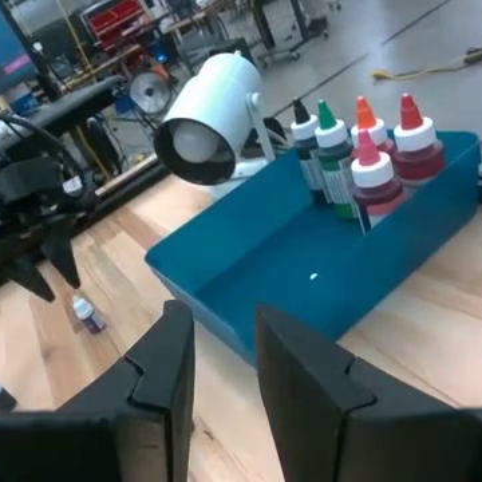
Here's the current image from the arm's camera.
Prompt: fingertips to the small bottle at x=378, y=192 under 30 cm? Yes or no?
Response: yes

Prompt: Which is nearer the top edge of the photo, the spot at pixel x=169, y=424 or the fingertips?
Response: the fingertips

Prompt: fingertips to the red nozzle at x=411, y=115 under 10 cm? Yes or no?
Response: no

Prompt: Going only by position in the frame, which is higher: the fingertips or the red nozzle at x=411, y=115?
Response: the red nozzle at x=411, y=115

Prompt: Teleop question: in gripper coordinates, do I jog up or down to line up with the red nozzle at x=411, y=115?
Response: up

